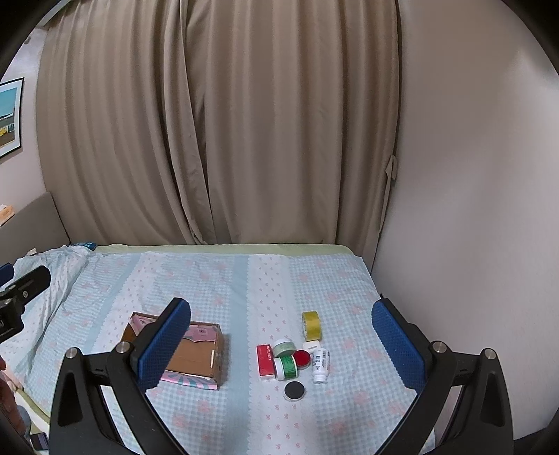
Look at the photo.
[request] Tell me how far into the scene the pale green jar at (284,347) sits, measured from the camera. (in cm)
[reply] Roughly 56.5 cm.
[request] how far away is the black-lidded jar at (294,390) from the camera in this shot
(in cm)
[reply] Roughly 47.4 cm.
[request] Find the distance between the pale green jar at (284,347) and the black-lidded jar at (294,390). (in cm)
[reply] Roughly 13.3 cm.
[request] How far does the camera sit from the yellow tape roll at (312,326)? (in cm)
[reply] Roughly 60.6 cm.
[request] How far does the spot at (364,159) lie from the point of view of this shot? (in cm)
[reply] Roughly 90.0 cm.
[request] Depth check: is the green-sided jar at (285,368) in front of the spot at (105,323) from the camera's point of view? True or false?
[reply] True.
